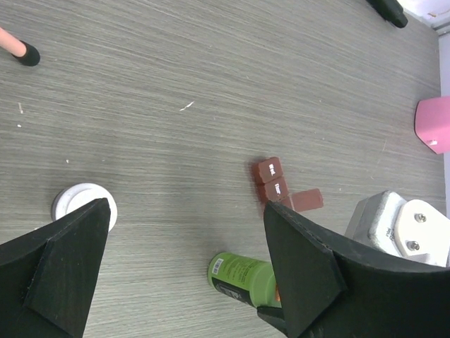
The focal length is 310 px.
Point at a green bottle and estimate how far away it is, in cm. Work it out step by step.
Pixel: (240, 274)
Opposite edges: (241, 300), (251, 258)
Size in the image = sqrt((251 - 241)^2 + (300 - 258)^2) = 43 px
Real size ≈ 4.6 cm
Depth = focal length * real size / size in the image = 310 * 4.6 / 43 = 33.2 cm
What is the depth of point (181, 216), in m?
0.371
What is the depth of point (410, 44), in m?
0.673
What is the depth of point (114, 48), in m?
0.349
